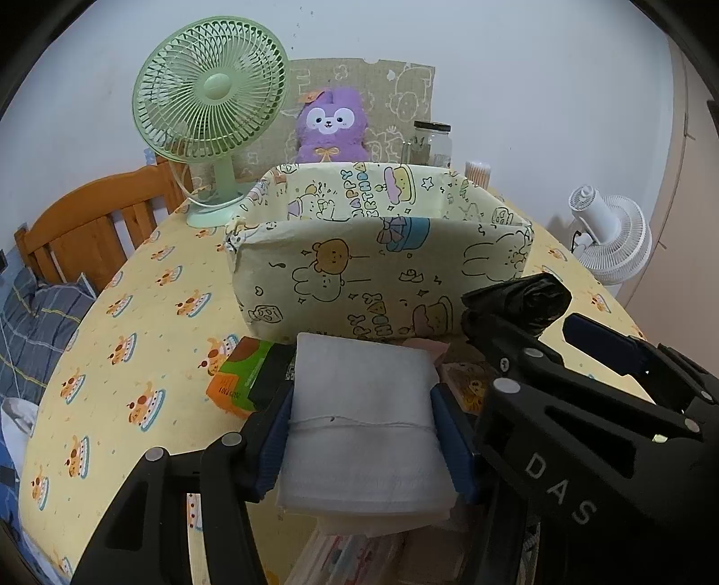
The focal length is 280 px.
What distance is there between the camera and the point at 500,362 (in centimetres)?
9.1

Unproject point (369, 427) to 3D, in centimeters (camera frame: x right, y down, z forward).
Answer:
(0.2, 3.9, 9.0)

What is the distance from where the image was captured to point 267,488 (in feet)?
0.214

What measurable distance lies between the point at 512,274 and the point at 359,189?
16.9 cm

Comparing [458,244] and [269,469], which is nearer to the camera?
[269,469]

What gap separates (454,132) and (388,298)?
55.9 cm

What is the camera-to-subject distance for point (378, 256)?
0.493 ft

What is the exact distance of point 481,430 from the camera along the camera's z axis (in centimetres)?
6.0

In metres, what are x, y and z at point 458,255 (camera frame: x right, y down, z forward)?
(0.057, -0.035, 0.155)

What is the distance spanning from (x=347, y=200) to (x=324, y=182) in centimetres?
3.0

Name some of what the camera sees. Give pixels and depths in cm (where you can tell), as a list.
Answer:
- cartoon-print storage box [382, 275]: 16.1 cm
- green fan [211, 104]: 21.8 cm
- wooden chair [90, 225]

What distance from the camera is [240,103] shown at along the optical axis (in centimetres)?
24.5

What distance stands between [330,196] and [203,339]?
180 millimetres

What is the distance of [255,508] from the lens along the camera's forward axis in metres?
0.113

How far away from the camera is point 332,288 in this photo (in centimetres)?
16.1

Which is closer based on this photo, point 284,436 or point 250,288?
point 284,436

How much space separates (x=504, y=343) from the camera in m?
0.098

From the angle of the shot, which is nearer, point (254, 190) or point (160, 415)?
point (160, 415)
